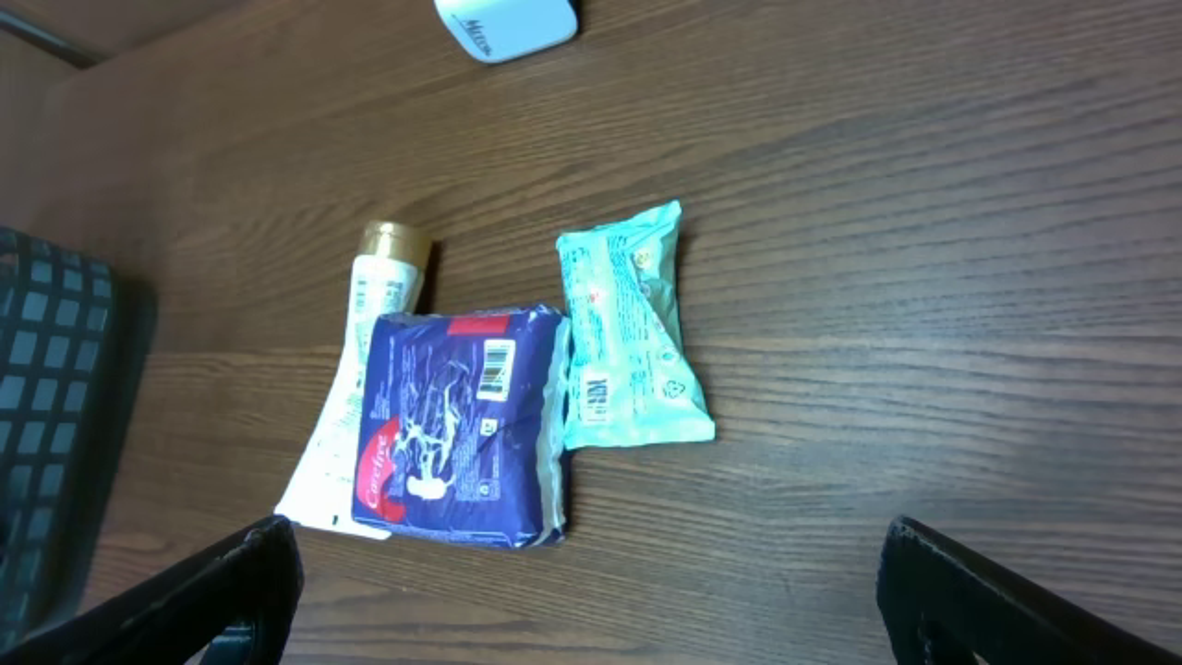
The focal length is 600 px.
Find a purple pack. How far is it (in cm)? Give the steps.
Pixel: (457, 483)
Opposite edges: (457, 542), (464, 317)
Size in the image = √((464 − 457)² + (542 − 317)²) = 225 px
Real size ≈ 12.1 cm
Depth = focal length × real size ÷ size in the image = 600 × 12.1 ÷ 225 = 32.3 cm
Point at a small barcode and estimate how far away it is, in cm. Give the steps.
Pixel: (499, 348)
Opposite edges: (492, 399), (500, 340)
Size in the image = √((500 − 492)² + (399 − 340)²) = 60 px
Real size ≈ 3.1 cm
Depth = focal length × real size ÷ size in the image = 600 × 3.1 ÷ 60 = 31.0 cm
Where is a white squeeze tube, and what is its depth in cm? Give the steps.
Pixel: (396, 246)
Opposite edges: (331, 531), (382, 223)
Size in the image = √((382 − 331)² + (531 − 223)²) = 312 px
Real size ≈ 20.8 cm
Depth = focal length × real size ÷ size in the image = 600 × 20.8 ÷ 312 = 40.0 cm
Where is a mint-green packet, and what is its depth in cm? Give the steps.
Pixel: (638, 403)
Opposite edges: (624, 222), (640, 443)
Size in the image = √((640 − 624)² + (443 − 222)²) = 222 px
Real size ≈ 12.1 cm
Depth = focal length × real size ÷ size in the image = 600 × 12.1 ÷ 222 = 32.7 cm
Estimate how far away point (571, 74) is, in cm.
41.2
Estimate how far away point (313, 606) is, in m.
0.421
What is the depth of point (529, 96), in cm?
42.5
